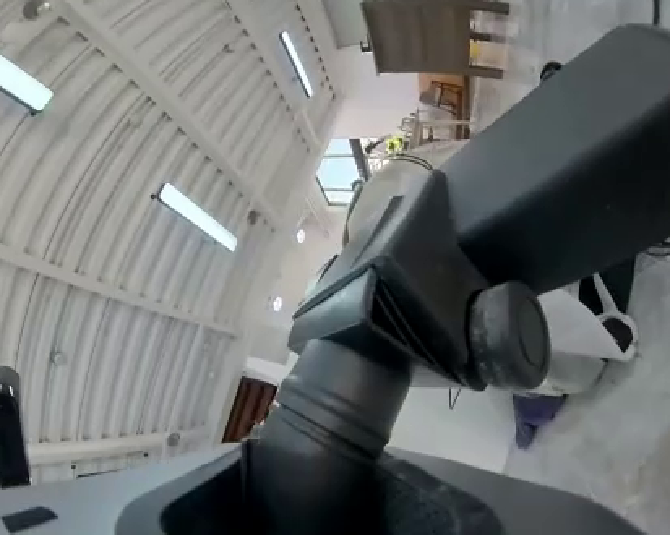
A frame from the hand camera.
### Nearer to camera: the surface at (93, 430), or the surface at (206, 111)?
The surface at (93, 430).

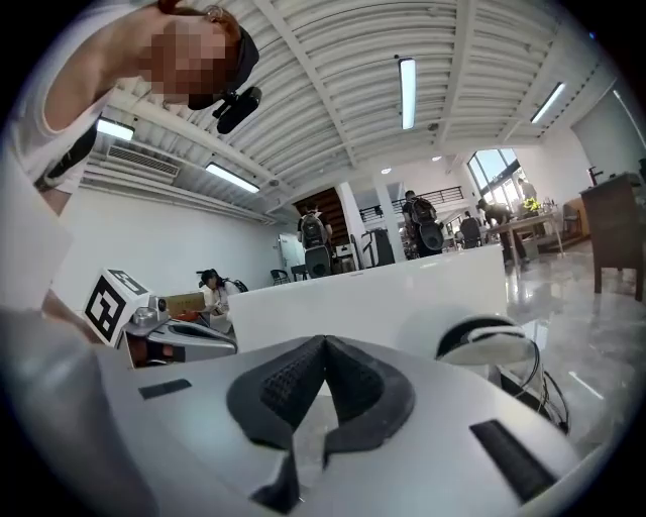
### Nearer to camera: the surface at (192, 235), or the surface at (236, 147)?
The surface at (236, 147).

